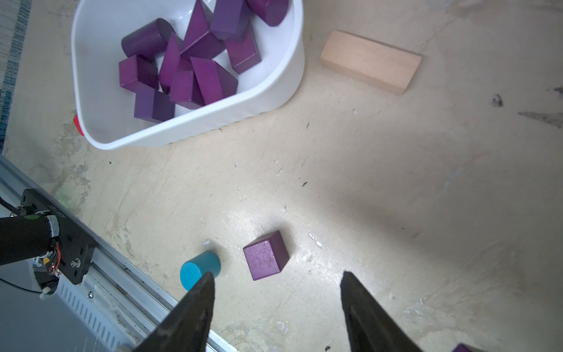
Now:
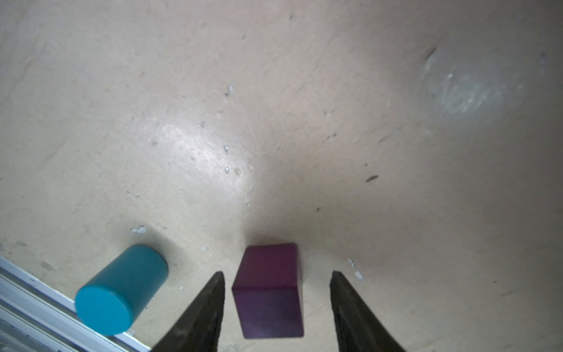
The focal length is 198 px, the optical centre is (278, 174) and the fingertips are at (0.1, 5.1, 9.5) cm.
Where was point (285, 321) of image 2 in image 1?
[269, 263]
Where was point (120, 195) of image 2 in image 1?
[198, 225]
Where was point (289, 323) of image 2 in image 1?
[271, 263]
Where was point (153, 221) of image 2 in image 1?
[212, 235]
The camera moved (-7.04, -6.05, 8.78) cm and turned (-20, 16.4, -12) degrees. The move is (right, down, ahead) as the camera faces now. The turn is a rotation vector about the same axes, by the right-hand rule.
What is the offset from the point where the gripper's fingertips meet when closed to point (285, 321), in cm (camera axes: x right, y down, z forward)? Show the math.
Match in image 1: (269, 263)
Lens distortion: small
Corrected for the turn = (269, 263) rotated by (20, -16.4, 12) degrees = (202, 182)
Disparity in y = 182 - 321 = -139 px
Pixels from centre = 182 - 174 = 8 px
Depth = (focal length * move down - pixels from centre * move ahead) / disparity = (198 * (-6.05) - 8 * 8.78) / (-139) = (-1197.9 - 70.24) / (-139) = -1268.14 / (-139) = 9.1 cm
Right of the camera ≈ 0.3 cm
Down from the camera ≈ 6.3 cm
From the fingertips = (right, down, depth) - fingertips = (0.3, 6.3, 9.1) - (0.1, 5.1, 9.5) = (0.2, 1.2, -0.4) cm
Is that point where the fingertips would close? yes
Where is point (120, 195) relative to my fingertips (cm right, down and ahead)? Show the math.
Match in image 1: (198, 225)
Lens distortion: small, but non-square pixels can throw off triangulation
Estimated depth ≈ 11.4 cm
Right of the camera = (x - centre x) * depth / focal length = (120 - 278) * 11.4 / 198 = -9.1 cm
Down from the camera = (y - centre y) * depth / focal length = (195 - 174) * 11.4 / 198 = 1.2 cm
From the fingertips = (right, down, depth) - fingertips = (-9.1, 1.2, 11.4) - (0.1, 5.1, 9.5) = (-9.2, -3.9, 1.9) cm
Is that point where the fingertips would close? no
